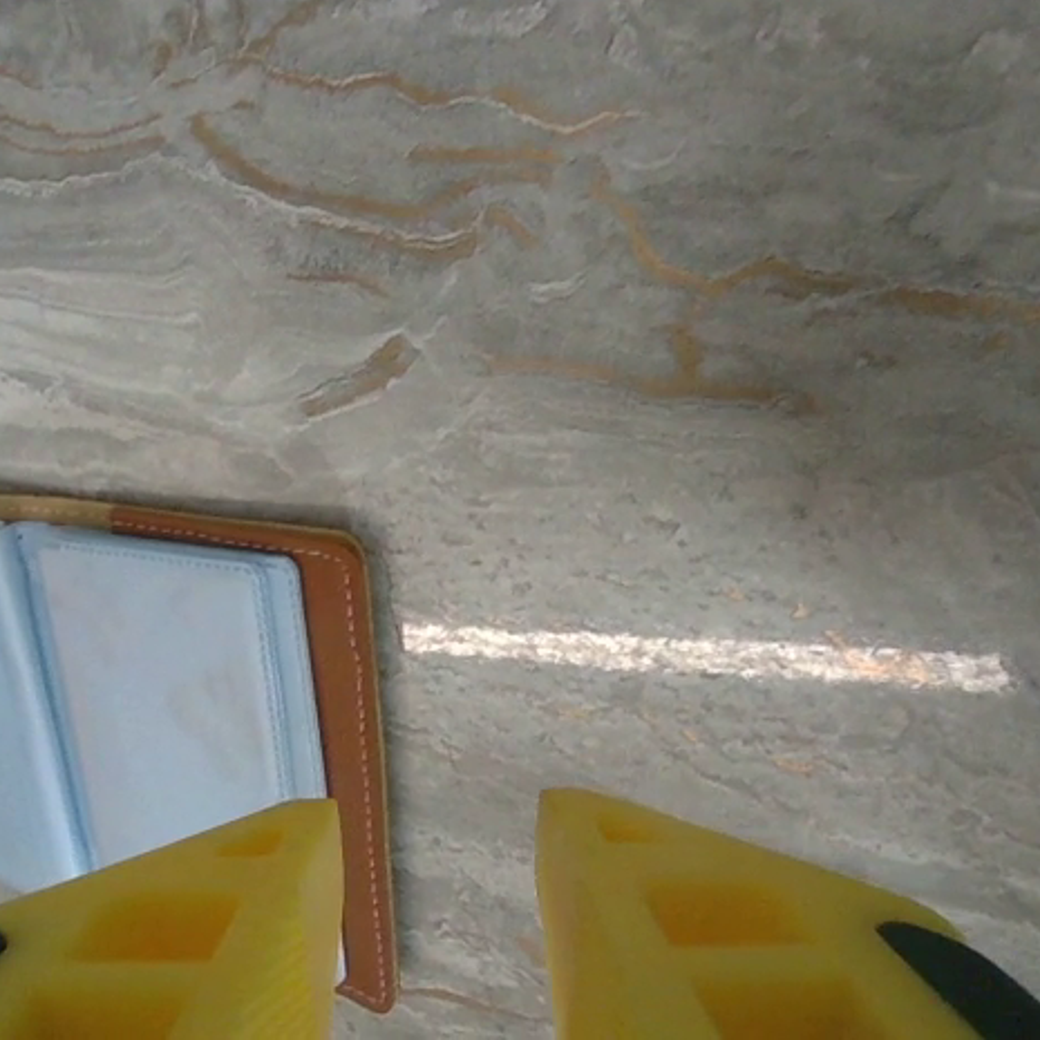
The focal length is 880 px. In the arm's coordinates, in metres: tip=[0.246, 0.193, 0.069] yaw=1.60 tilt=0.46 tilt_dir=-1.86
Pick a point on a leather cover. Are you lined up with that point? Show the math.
Leather cover: pixel (329, 560)
Spot straight below the gripper: (585, 626)
Gap right in the image ~ -0.043 m
Gap up in the image ~ 0.008 m
Image right, in the arm's axes = (cos(yaw), sin(yaw)) = (cos(1.60), sin(1.60)) = (-0.029, 1.000)
Image up, in the arm's axes = (-sin(yaw), cos(yaw)) = (-1.000, -0.029)
Move = gap right * image right + gap up * image up = -0.043 * (-0.029, 1.000) + 0.008 * (-1.000, -0.029) = (-0.007, -0.043) m
New position = tip + move = (0.246, 0.193) + (-0.007, -0.043) = (0.239, 0.150) m
Length of the move = sqrt((-0.007)**2 + (-0.043)**2) = 0.044 m
Lined up (within 0.02 m)? 0.044 >= 0.02, so no
